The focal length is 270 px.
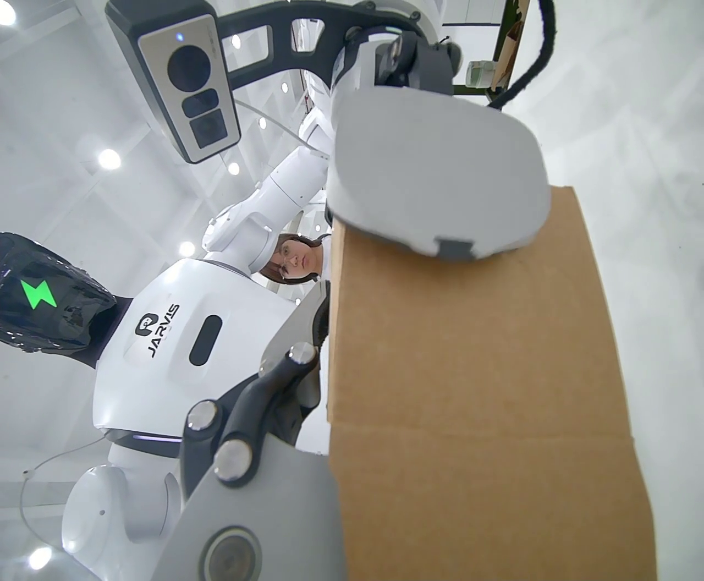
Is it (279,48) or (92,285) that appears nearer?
(279,48)

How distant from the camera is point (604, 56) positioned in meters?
0.216

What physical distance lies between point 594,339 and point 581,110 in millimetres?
338

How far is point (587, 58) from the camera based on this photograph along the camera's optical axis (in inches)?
9.38

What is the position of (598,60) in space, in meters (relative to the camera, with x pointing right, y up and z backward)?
(0.246, 0.215, -0.224)

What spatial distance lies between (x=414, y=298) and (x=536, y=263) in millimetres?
34

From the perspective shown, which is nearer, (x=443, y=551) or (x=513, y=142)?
(x=443, y=551)

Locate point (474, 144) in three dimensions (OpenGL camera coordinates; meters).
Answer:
(0.033, 0.035, -0.066)

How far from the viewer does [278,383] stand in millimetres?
74

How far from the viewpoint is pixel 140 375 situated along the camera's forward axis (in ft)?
1.005

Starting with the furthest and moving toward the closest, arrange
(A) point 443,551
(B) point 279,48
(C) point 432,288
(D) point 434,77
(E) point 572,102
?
(E) point 572,102
(B) point 279,48
(D) point 434,77
(C) point 432,288
(A) point 443,551

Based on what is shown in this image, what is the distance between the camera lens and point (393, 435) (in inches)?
1.95

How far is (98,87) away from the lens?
3099 mm

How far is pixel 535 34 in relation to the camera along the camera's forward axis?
12.93 inches

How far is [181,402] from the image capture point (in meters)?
0.311

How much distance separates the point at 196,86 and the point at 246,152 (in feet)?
19.195

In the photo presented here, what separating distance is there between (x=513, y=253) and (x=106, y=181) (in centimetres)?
478.7

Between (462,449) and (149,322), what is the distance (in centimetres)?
40.1

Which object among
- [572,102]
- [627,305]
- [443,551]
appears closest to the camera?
[443,551]

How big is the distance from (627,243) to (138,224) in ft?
15.812

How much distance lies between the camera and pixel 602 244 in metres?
0.237

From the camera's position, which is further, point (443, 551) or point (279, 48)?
point (279, 48)

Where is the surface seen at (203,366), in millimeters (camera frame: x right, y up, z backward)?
(-187, -112, -331)
